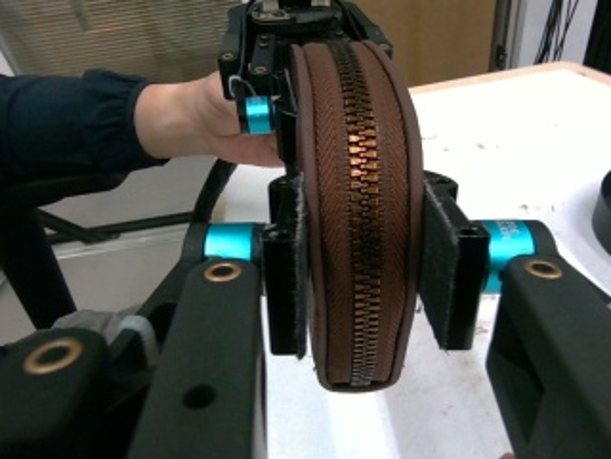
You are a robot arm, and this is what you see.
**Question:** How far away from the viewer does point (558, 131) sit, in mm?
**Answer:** 442 millimetres

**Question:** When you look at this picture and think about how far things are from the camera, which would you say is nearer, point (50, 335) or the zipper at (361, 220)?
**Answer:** point (50, 335)

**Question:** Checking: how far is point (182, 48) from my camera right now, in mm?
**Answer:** 1700 millimetres

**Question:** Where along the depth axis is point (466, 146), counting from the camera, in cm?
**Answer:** 44.2 centimetres

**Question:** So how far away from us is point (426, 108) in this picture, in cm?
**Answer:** 54.4 centimetres

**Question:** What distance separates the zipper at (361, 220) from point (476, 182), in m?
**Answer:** 0.320 metres

